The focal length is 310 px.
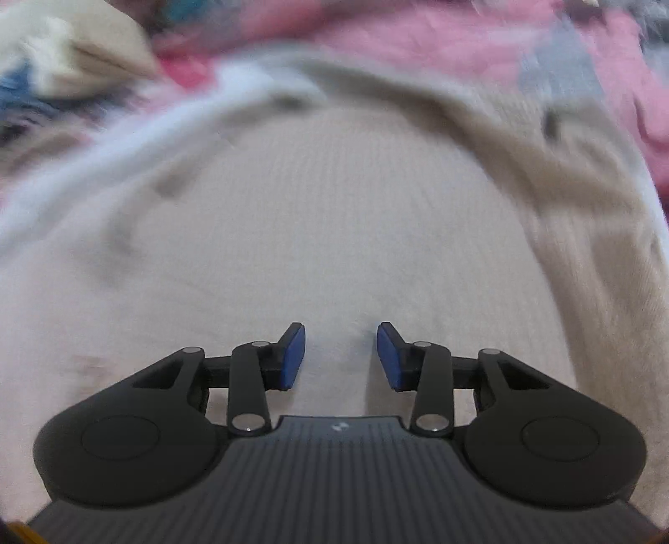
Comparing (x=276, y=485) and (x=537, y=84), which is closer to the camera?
(x=276, y=485)

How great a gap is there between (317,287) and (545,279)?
0.527 feet

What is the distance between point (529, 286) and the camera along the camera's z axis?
18.2 cm

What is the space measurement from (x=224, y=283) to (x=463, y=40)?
1.704ft

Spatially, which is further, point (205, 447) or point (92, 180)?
point (92, 180)

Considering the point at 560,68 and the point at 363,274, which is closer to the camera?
the point at 363,274

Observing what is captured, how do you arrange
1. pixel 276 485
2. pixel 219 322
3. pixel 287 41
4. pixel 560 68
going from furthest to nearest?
pixel 287 41 > pixel 560 68 > pixel 219 322 > pixel 276 485

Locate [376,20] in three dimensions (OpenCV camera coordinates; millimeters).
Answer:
(74, -459, 457)

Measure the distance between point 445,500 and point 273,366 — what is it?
65mm

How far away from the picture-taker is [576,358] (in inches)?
5.72

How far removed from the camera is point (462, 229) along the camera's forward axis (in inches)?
8.44

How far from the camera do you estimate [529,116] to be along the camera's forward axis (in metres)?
0.269

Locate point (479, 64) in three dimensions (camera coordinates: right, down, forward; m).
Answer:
(0.212, -0.292, 0.357)

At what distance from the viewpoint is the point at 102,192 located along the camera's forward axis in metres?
0.221

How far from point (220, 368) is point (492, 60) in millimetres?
510

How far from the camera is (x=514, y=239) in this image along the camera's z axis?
0.683 ft

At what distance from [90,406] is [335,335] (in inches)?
4.90

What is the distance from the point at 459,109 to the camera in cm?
30.5

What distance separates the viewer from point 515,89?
335 mm

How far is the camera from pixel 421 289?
18.1 centimetres

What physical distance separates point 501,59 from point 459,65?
0.075 meters

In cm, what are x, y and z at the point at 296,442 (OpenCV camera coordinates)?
(-0.8, 3.4, 5.0)

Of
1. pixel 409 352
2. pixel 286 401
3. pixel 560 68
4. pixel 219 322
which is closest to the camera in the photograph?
pixel 409 352
